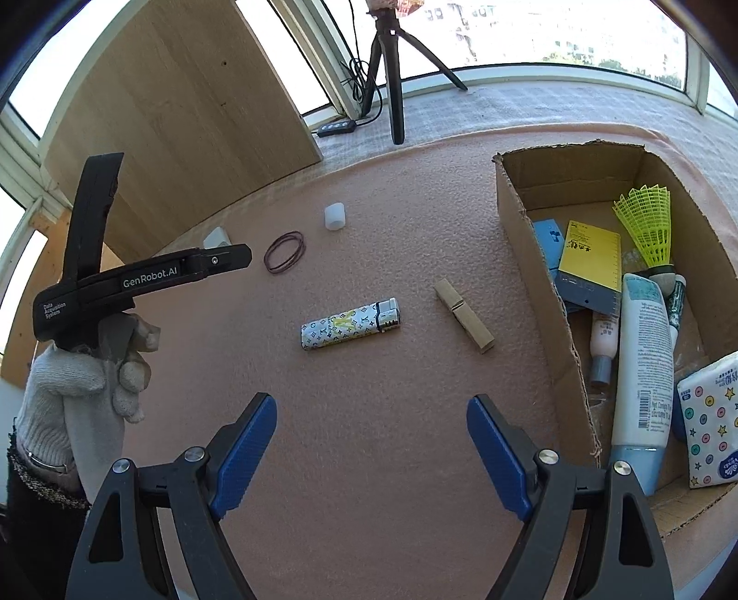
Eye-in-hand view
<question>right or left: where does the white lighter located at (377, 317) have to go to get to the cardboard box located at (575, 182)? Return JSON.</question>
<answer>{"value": "right"}</answer>
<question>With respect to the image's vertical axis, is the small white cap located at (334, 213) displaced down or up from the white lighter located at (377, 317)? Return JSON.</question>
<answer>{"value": "up"}</answer>
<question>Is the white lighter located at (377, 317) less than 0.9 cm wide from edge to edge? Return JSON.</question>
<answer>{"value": false}</answer>
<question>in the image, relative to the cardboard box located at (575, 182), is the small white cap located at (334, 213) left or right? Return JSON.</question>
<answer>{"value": "left"}</answer>
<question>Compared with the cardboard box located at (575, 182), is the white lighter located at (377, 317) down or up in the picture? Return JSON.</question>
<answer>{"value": "down"}</answer>
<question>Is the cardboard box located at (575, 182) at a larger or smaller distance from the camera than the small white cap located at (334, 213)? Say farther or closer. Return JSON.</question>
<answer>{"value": "closer"}</answer>
